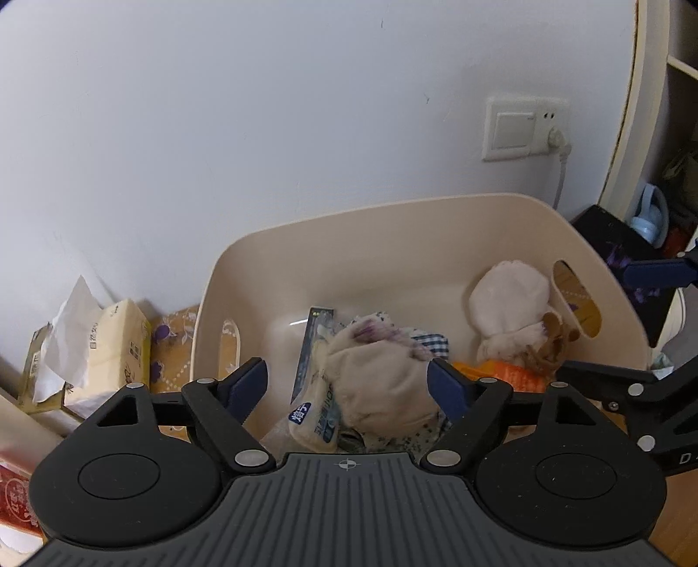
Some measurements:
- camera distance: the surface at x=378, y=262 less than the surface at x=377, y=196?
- Yes
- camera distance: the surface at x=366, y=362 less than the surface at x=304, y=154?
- Yes
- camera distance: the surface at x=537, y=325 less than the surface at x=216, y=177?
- Yes
